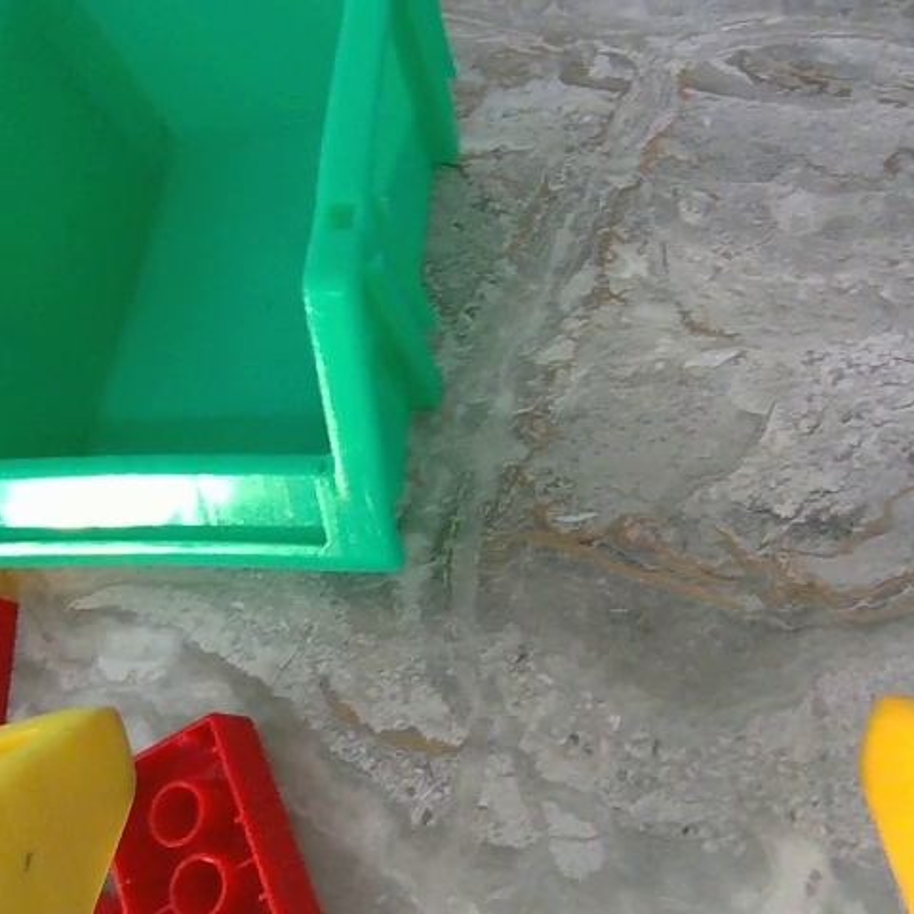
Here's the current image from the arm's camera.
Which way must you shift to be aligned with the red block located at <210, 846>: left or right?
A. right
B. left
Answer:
B. left
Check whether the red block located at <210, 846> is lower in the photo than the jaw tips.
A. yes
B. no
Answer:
A. yes
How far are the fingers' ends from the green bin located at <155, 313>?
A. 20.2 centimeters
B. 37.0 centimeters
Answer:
A. 20.2 centimeters
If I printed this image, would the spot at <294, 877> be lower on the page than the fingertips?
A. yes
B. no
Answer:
A. yes
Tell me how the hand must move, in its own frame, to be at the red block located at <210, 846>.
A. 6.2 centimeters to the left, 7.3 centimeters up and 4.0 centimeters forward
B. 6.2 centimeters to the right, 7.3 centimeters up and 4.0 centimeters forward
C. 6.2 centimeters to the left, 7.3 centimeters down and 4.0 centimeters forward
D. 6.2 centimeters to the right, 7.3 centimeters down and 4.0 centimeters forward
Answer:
C. 6.2 centimeters to the left, 7.3 centimeters down and 4.0 centimeters forward
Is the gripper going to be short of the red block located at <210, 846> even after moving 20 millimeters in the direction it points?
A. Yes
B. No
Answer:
A. Yes
